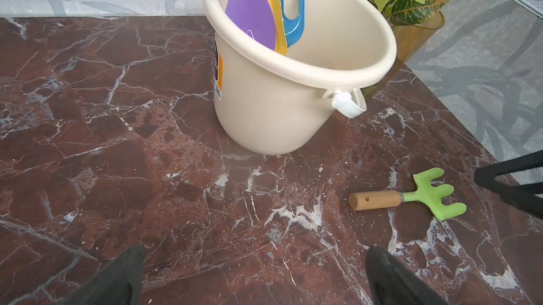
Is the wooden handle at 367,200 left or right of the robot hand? Right
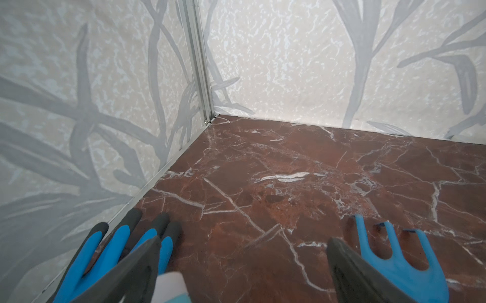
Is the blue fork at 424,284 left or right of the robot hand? Right
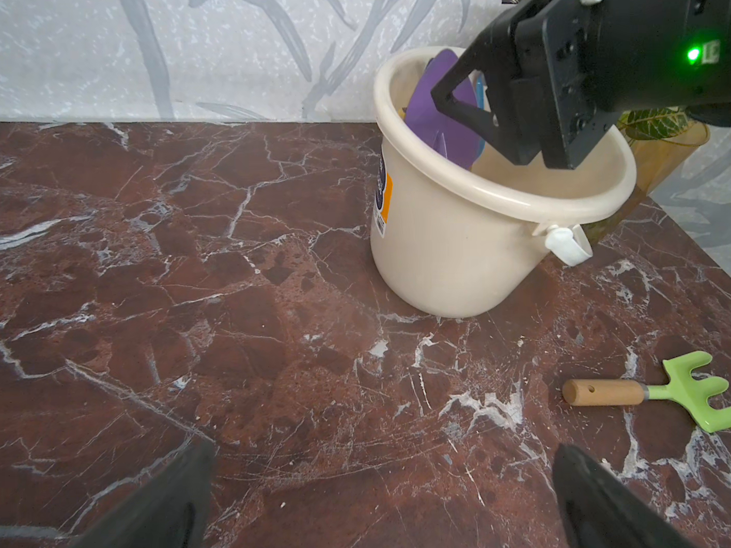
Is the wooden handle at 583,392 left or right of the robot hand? Right
